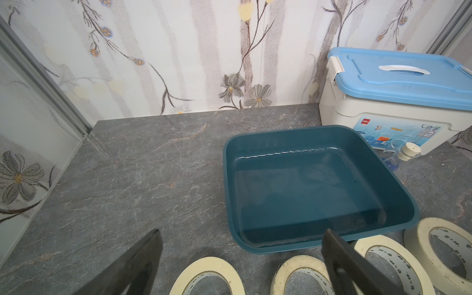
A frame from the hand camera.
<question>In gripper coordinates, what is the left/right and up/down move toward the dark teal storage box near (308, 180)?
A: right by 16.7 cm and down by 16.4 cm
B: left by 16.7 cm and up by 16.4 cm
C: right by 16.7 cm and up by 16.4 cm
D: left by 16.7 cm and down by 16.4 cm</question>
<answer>A</answer>
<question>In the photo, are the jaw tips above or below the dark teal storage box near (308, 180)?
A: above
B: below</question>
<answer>B</answer>
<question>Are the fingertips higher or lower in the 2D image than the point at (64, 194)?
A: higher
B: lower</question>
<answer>B</answer>
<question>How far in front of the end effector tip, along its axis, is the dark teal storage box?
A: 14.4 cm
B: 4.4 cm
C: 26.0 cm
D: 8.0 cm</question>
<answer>C</answer>
